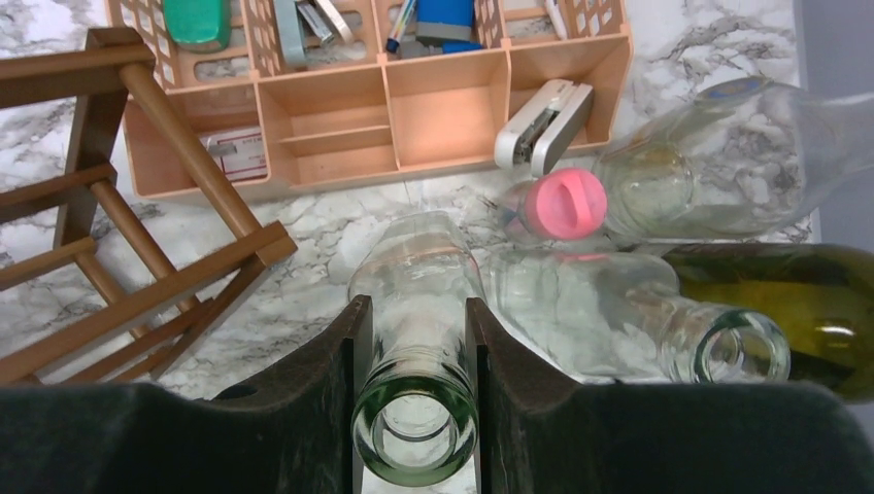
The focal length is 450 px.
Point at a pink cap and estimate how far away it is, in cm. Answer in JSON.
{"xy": [562, 201], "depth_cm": 24.9}
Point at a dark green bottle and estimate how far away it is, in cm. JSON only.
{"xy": [814, 310], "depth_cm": 18.8}
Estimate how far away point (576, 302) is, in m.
0.201
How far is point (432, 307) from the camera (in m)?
0.146
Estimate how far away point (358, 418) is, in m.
0.103
